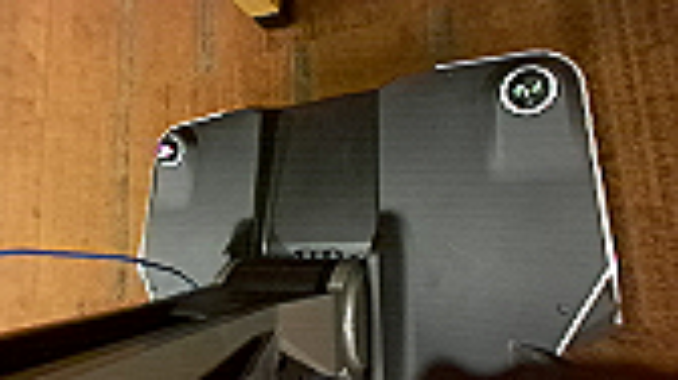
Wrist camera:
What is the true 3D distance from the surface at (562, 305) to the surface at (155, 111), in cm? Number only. 107.2
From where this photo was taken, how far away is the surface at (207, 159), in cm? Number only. 57.6
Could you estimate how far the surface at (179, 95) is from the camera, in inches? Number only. 39.8
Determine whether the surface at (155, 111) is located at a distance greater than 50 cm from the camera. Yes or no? Yes.
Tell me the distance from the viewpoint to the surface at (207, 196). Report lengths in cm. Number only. 56.0
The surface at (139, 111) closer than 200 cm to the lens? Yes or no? Yes.
